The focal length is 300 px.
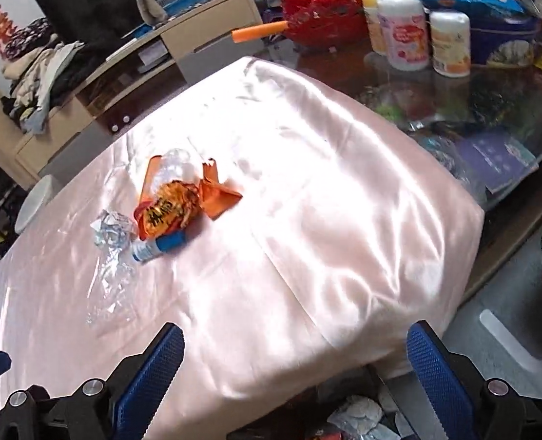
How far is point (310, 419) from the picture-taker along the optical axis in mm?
423

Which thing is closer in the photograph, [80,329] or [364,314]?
[364,314]

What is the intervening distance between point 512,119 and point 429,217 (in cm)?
21.0

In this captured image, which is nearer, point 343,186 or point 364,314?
point 364,314

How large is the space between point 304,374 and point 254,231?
0.119 metres

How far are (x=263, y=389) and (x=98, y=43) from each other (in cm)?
168.2

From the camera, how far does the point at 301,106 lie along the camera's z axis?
31.6 cm

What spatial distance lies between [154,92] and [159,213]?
153.8 centimetres

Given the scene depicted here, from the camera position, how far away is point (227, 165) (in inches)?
12.37

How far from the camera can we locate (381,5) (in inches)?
10.87

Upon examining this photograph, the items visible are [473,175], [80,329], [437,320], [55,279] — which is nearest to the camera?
[437,320]

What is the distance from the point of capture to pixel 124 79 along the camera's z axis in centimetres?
135.1

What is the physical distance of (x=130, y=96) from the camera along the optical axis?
1420 mm

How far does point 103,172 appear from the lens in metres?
0.456

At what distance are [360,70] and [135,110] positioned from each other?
1.466 meters

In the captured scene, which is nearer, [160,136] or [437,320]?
[437,320]

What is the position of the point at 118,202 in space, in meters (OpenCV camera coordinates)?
(-0.205, -0.026, 0.366)

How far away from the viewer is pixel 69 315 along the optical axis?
0.277m

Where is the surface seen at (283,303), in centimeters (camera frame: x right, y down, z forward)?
(0.8, 5.6, 19.6)

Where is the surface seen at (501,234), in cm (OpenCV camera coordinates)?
(45.3, 1.9, 46.6)

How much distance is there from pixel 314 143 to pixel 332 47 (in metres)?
0.260

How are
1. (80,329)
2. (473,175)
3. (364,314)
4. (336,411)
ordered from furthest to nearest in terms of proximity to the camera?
(336,411) > (473,175) > (80,329) > (364,314)

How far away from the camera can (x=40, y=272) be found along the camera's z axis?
0.362 m
